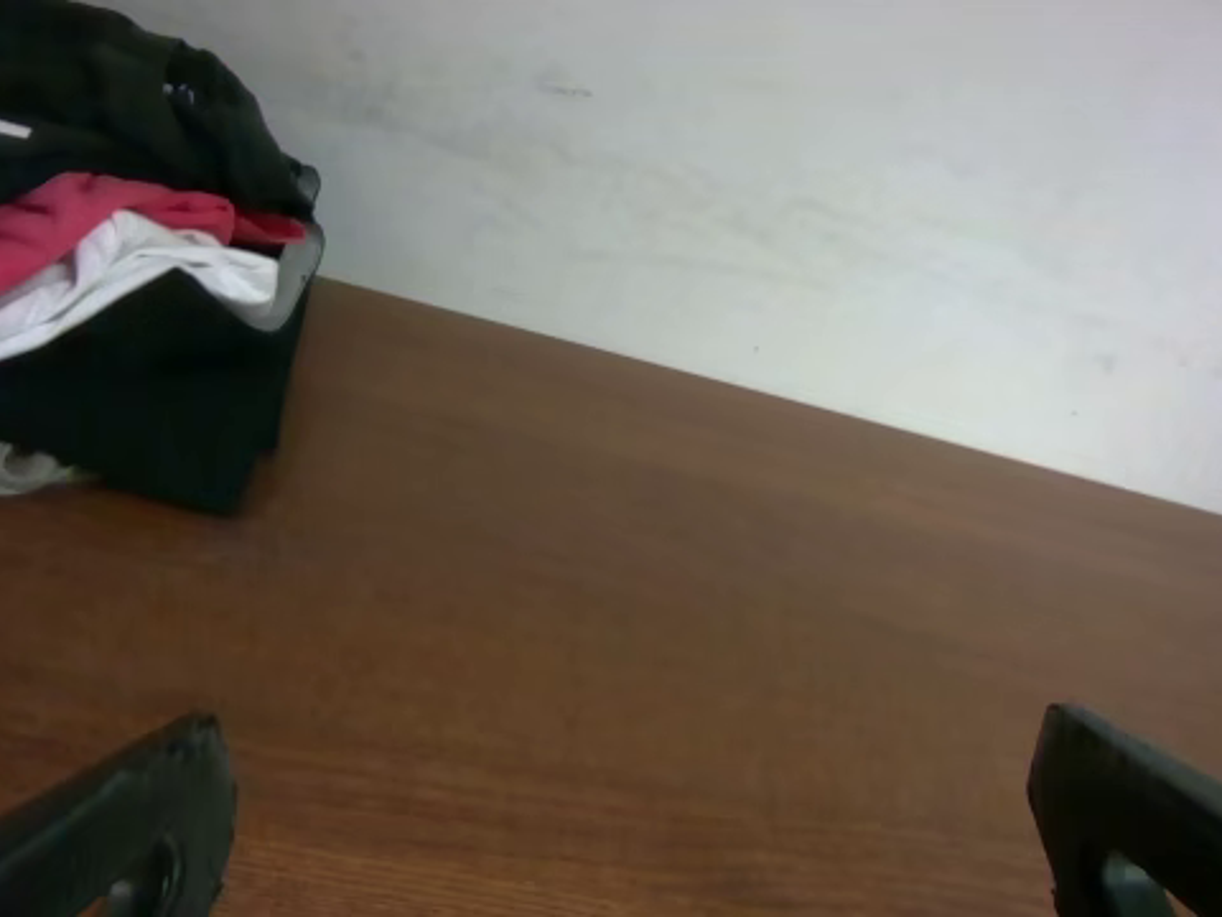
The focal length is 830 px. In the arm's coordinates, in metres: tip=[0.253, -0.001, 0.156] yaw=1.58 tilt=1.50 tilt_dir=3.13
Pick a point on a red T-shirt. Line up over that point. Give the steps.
Red T-shirt: pixel (8, 240)
Going straight down, the gripper lands: below the image
Gap right in the image: about -0.235 m
Gap up in the image: about 0.252 m
Image right, in the arm's axes = (cos(yaw), sin(yaw)) = (cos(1.58), sin(1.58)) = (-0.009, 1.000)
Image up, in the arm's axes = (-sin(yaw), cos(yaw)) = (-1.000, -0.009)
Move = gap right * image right + gap up * image up = -0.235 * (-0.009, 1.000) + 0.252 * (-1.000, -0.009) = (-0.250, -0.237) m
Goal = tip + move = (0.253, -0.001) + (-0.250, -0.237) = (0.003, -0.238) m
Length of the move = sqrt((-0.250)^2 + (-0.237)^2) = 0.344 m
Already lined up (within 0.02 m)? 0.344 >= 0.02, so no
